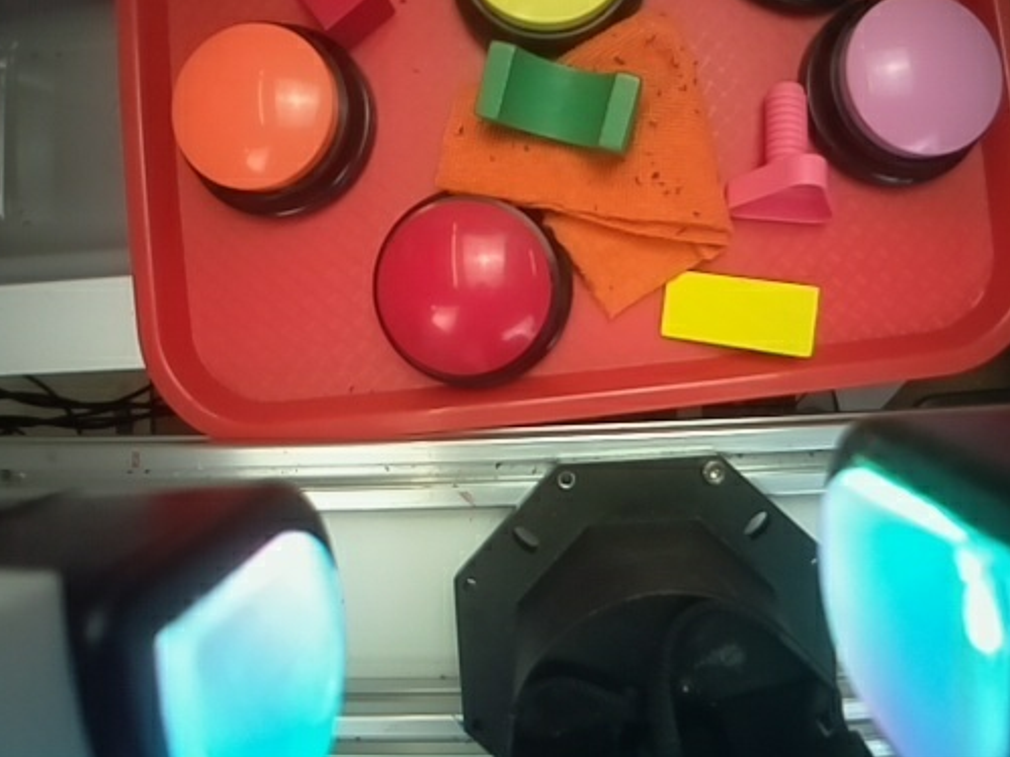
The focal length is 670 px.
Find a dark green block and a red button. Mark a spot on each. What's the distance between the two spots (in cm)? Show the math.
Dark green block: pixel (559, 98), depth ≈ 27.8 cm
Red button: pixel (468, 282), depth ≈ 26.8 cm
Difference in the image plane ≈ 8.5 cm
Depth difference = 27.8 - 26.8 = 1.0 cm
Distance = √(difference in the image plane² + depth difference²) = √(8.5² + 1.0²) = 8.6 cm
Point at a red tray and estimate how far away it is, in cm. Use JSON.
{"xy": [199, 377], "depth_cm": 28.8}
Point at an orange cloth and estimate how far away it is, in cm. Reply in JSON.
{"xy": [579, 193], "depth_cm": 28.4}
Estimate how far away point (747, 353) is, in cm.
29.9
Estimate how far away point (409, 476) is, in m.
0.284
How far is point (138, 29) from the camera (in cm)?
29.3
